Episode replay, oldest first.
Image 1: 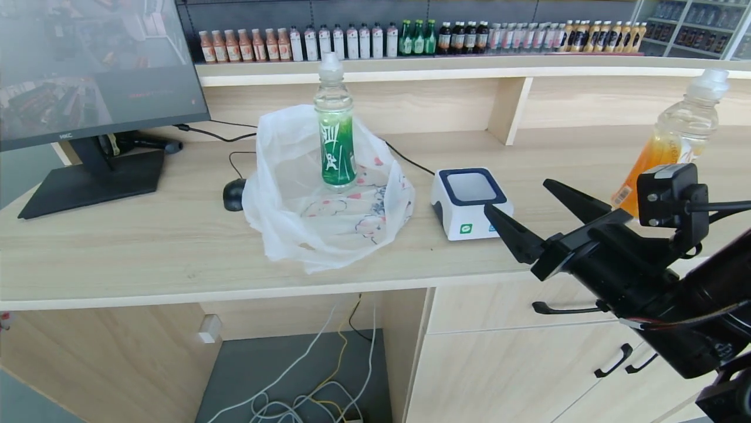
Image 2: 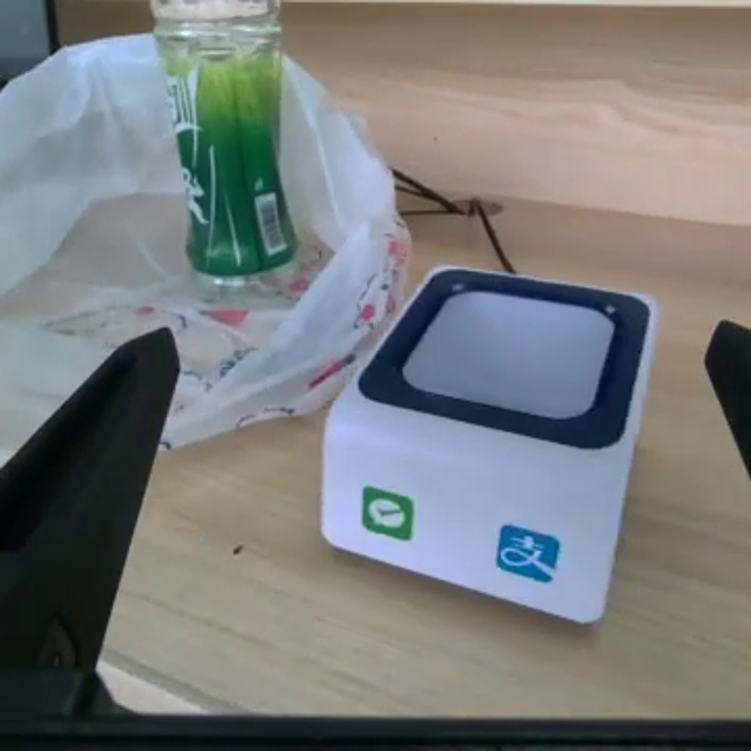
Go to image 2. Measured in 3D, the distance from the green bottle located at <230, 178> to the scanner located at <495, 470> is 0.276 m.
